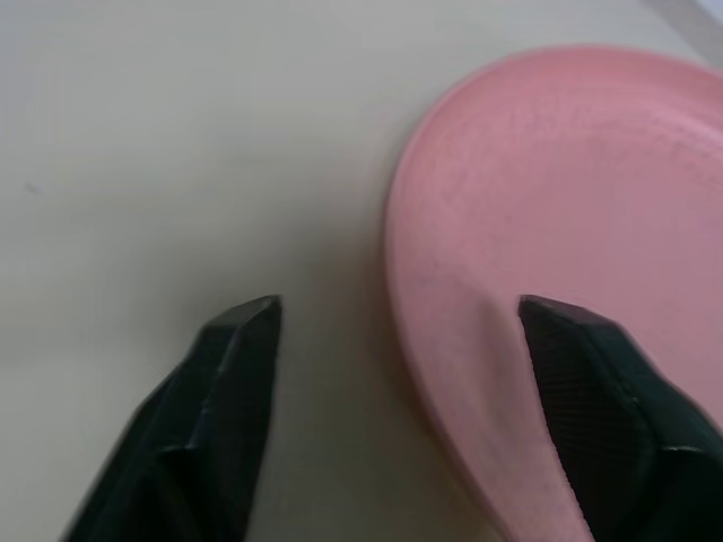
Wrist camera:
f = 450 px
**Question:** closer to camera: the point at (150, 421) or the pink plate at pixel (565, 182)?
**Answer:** The point at (150, 421) sits closer.

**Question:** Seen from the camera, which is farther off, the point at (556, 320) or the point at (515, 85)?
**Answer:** Looks like the point at (515, 85).

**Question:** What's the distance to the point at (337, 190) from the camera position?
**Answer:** 0.131 m from the camera.

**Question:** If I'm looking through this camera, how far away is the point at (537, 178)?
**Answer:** Its depth is about 0.153 m.

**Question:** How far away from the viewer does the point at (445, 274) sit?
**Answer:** The camera is 0.121 m from the point at (445, 274).

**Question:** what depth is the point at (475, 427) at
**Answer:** 0.097 m from the camera.

